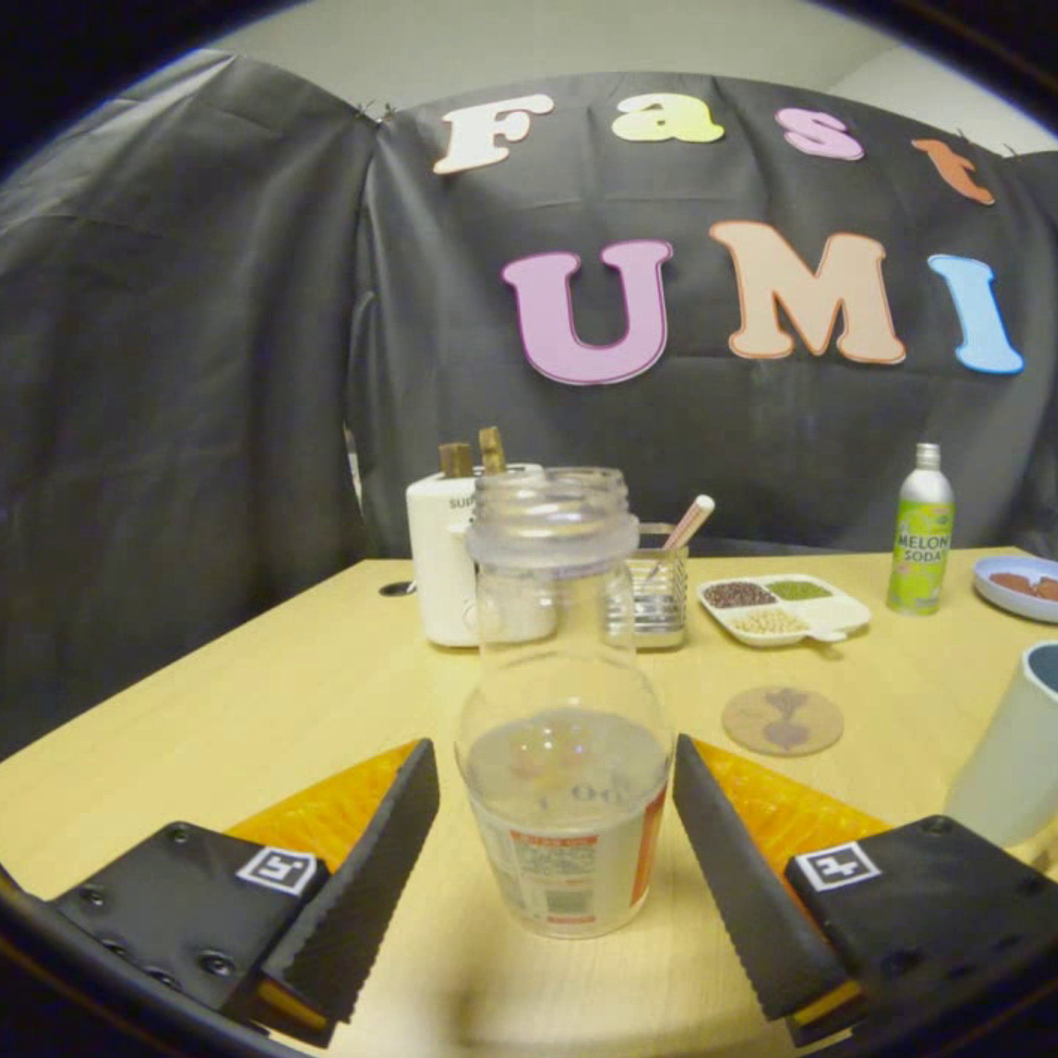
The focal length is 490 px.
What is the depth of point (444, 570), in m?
0.383
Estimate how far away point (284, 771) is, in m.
0.239
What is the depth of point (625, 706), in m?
0.113
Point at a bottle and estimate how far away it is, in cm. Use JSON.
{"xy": [567, 737], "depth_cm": 10.7}
